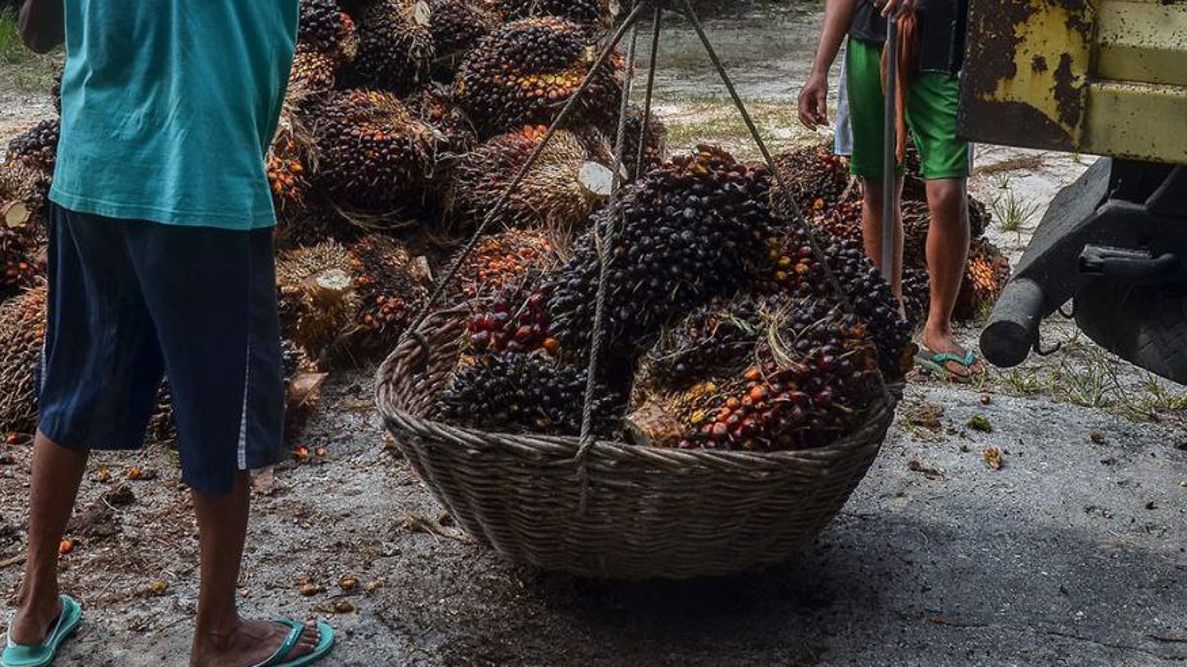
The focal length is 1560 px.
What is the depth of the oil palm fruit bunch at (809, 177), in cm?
540.2
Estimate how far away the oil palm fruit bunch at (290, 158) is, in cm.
480.1
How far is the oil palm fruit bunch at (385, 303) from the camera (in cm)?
478.9
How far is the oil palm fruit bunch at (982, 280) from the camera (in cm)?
519.9
